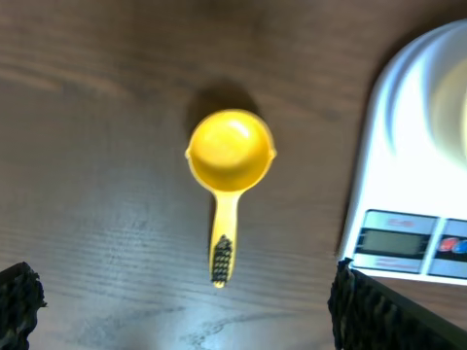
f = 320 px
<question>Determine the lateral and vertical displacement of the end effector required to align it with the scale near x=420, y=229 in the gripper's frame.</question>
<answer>7.9 inches right, then 3.5 inches down</answer>
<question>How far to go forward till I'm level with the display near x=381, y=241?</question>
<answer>5.8 inches</answer>
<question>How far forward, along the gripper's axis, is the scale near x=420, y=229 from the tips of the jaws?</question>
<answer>6.0 inches</answer>
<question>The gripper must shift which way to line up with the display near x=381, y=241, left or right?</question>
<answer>Right</answer>
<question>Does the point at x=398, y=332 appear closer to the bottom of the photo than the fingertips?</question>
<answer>Yes</answer>
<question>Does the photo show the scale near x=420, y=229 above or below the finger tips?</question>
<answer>Above</answer>
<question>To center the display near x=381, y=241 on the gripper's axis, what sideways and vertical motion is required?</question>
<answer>6.6 inches right, then 3.9 inches down</answer>
